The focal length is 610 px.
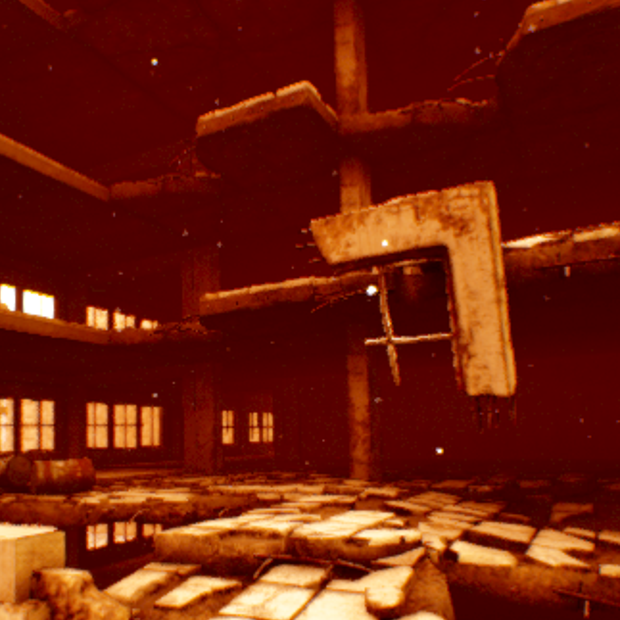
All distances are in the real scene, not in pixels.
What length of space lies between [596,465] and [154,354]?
9629 mm

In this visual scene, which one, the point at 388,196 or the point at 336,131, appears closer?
the point at 336,131

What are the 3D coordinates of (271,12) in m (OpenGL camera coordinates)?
(-0.81, 5.51, -12.37)

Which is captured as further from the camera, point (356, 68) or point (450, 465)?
point (450, 465)

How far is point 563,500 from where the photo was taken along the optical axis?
9499 millimetres

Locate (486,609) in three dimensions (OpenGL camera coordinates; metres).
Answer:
(3.70, -6.38, -12.78)

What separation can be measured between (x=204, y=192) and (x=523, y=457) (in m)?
10.8

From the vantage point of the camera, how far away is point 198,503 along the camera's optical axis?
8.39 meters

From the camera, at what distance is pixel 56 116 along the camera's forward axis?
49.6 ft

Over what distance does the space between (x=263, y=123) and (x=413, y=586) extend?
7824 mm

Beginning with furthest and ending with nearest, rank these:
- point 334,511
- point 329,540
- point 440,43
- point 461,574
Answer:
1. point 440,43
2. point 334,511
3. point 461,574
4. point 329,540

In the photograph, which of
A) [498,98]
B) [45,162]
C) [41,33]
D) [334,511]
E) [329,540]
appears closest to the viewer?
[329,540]

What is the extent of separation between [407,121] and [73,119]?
29.4 ft

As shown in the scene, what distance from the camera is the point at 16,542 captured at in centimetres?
392

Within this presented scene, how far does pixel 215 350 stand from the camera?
1323 cm

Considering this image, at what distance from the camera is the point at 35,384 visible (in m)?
16.1

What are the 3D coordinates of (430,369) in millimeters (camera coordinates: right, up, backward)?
(3384, -1812, -18044)

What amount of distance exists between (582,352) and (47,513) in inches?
518

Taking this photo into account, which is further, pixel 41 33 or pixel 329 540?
pixel 41 33

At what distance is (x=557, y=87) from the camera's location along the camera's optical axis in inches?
391

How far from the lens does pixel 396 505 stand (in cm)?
709

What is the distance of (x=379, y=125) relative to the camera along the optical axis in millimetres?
10582

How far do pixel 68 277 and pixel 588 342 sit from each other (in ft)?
45.1
